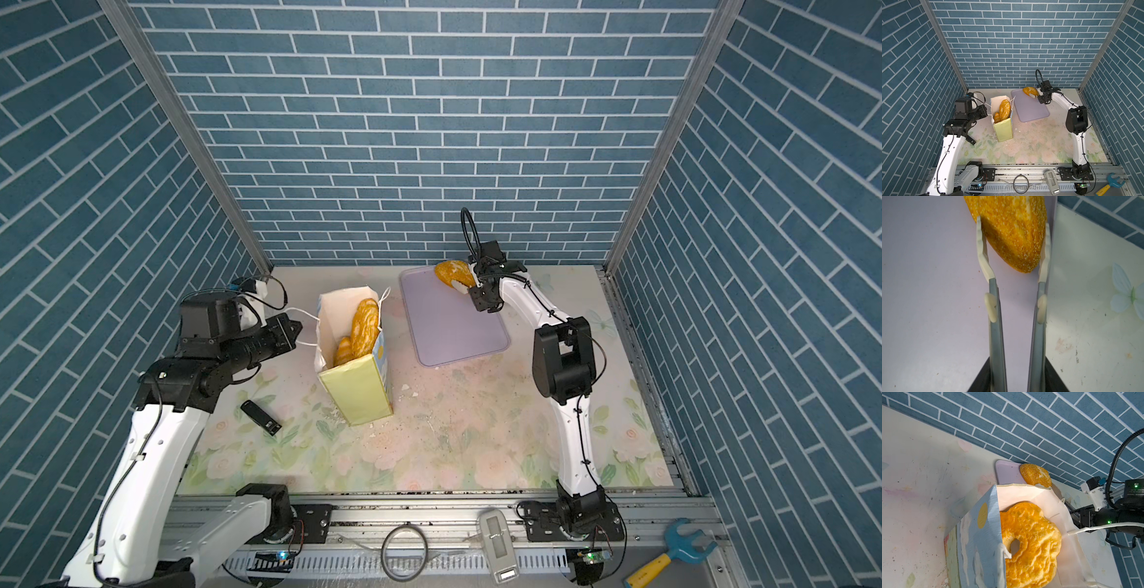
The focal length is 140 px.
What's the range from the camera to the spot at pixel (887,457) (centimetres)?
35.7
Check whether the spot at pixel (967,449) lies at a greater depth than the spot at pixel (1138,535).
Yes
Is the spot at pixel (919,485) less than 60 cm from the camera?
Yes
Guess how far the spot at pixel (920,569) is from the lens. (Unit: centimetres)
27.5
